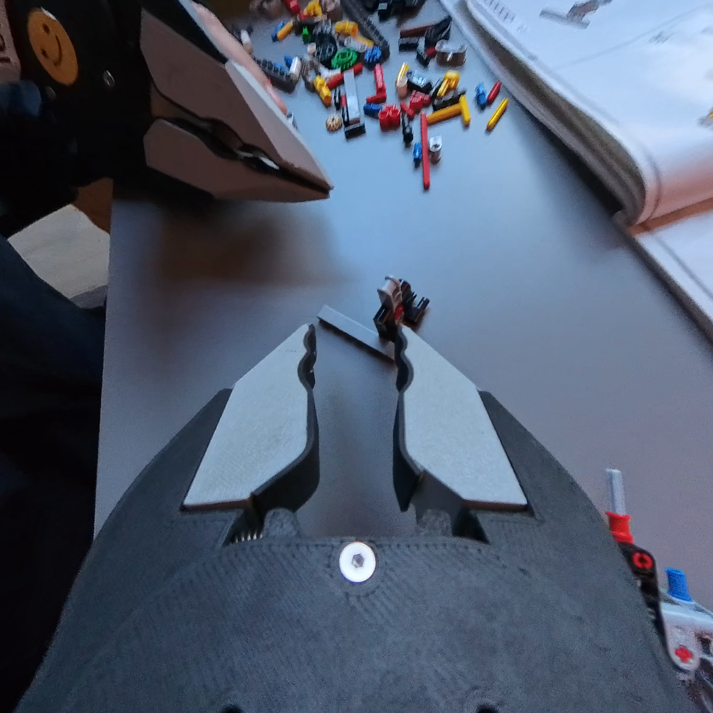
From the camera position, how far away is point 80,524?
8.64 inches

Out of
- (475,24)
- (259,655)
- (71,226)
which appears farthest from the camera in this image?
(71,226)

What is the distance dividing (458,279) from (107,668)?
184 millimetres

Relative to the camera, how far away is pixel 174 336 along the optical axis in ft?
0.664

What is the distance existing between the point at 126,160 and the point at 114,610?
212mm

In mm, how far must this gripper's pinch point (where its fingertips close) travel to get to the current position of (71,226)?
1871

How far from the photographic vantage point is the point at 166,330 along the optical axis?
0.205 metres

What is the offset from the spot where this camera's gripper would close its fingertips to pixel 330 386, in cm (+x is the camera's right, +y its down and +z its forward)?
(-1.4, 3.1, 1.7)

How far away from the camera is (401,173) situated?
8.03 inches

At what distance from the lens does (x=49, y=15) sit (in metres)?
0.135

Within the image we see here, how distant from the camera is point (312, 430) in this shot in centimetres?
8.0

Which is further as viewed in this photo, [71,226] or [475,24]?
[71,226]

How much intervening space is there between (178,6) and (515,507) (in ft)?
0.706

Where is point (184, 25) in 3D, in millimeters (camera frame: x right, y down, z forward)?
(-73, -140, 127)

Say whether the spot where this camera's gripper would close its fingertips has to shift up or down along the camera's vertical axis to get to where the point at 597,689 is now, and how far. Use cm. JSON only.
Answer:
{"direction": "down", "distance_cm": 5.6}

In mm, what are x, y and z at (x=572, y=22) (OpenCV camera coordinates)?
(144, -222, 199)

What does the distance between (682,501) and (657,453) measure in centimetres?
1.9

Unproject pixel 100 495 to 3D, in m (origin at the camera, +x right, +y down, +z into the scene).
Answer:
(-0.153, 0.083, 0.179)

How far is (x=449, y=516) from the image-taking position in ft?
0.211

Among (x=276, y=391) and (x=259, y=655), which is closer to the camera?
(x=259, y=655)

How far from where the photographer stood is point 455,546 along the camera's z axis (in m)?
0.052

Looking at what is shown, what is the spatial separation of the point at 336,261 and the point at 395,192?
63 millimetres

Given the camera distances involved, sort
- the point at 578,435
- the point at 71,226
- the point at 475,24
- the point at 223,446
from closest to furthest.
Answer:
the point at 223,446
the point at 578,435
the point at 475,24
the point at 71,226

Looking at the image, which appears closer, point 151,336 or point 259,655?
point 259,655

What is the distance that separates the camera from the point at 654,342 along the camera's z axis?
0.470ft

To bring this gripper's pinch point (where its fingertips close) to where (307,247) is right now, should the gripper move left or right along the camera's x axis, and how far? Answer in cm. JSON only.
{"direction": "left", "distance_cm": 3.3}

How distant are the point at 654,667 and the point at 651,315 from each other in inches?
6.30
